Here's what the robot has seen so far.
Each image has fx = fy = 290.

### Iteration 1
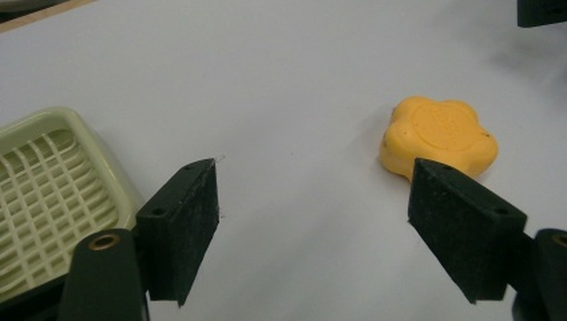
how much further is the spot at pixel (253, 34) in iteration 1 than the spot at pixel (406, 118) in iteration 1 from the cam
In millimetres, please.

The spot at pixel (253, 34) in iteration 1 sits 109 mm further back.


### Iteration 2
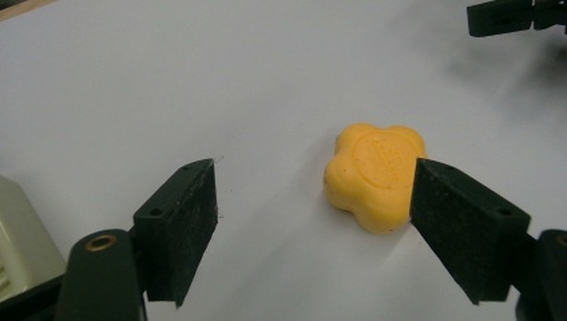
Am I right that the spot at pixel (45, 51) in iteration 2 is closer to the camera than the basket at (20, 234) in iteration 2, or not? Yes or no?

No.

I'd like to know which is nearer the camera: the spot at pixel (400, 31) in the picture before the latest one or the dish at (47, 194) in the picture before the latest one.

The dish at (47, 194) in the picture before the latest one is nearer.

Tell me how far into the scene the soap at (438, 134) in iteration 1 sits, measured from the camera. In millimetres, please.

Depth: 167 mm.

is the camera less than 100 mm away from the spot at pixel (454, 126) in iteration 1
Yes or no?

No.

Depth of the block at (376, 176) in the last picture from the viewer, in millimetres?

Estimated at 152 mm.

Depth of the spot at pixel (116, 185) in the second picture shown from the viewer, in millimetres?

189 mm, roughly.

